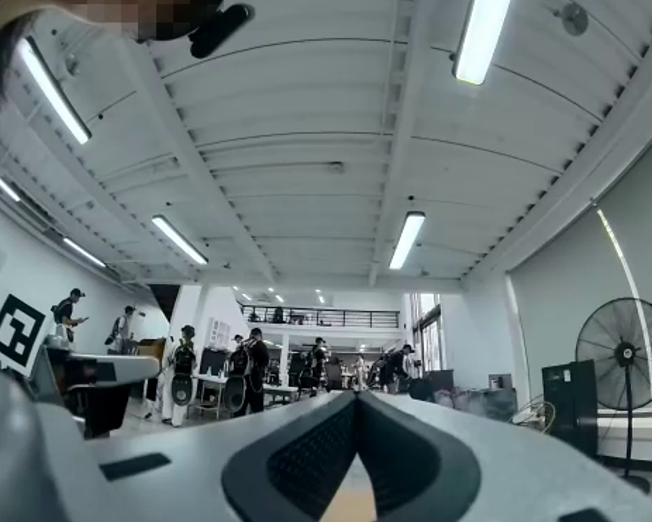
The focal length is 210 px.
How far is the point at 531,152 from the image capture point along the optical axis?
1.361 m

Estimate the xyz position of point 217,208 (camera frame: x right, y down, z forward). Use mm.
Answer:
(-1263, -618, 2383)

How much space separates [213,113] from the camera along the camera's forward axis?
5.149 feet

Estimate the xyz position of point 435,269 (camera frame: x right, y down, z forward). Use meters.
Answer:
(1.994, 0.123, 3.537)

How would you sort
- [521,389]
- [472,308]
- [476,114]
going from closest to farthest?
[476,114]
[521,389]
[472,308]

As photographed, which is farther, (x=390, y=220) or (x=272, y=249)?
(x=272, y=249)

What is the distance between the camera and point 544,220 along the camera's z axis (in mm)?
1738

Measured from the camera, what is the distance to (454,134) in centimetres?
148.9

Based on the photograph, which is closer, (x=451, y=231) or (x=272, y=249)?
(x=451, y=231)

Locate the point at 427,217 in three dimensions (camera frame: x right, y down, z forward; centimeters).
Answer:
(123.7, -56.7, 243.1)

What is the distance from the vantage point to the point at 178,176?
2.187m

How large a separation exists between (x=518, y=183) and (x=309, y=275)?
11.849ft

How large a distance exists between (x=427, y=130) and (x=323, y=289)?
317.3 centimetres

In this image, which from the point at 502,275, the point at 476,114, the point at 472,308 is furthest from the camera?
the point at 472,308

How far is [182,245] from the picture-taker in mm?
2858

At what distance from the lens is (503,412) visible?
5.714ft

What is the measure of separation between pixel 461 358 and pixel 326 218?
3.812 m

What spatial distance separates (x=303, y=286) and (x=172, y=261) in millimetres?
2684

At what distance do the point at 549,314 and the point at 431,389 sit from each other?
95.01 inches

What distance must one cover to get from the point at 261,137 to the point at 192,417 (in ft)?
14.169

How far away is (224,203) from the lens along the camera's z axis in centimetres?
246.3

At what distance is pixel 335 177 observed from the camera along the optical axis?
6.934ft

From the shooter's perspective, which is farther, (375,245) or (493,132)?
(375,245)
